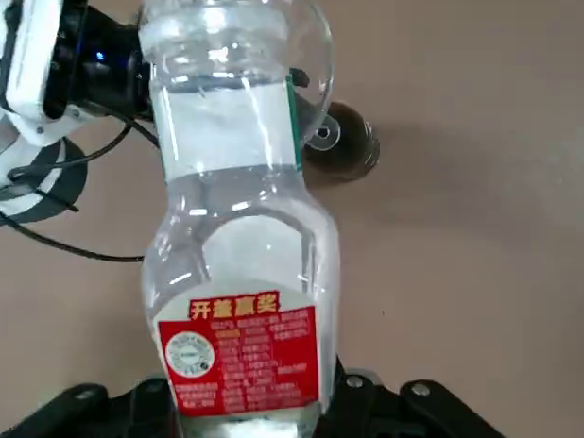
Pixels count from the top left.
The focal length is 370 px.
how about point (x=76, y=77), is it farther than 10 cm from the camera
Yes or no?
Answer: yes
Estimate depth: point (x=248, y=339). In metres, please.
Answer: 0.092 m
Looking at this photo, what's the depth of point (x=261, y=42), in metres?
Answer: 0.095 m
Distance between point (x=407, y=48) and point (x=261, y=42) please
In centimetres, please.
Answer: 51.8 cm
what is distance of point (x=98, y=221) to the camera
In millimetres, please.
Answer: 743 mm
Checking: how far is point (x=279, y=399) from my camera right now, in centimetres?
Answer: 9.6 cm
